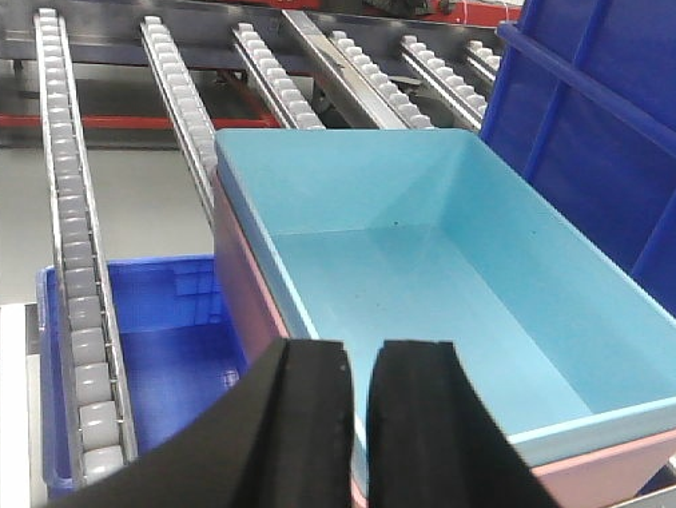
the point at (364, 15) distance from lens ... 133.0 cm
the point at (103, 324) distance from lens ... 52.9 cm
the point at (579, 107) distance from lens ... 62.8 cm
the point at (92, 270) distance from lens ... 57.2 cm
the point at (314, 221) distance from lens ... 58.2 cm
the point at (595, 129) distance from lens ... 61.2 cm
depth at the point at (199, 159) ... 73.3 cm
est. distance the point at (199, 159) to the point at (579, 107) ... 40.1 cm
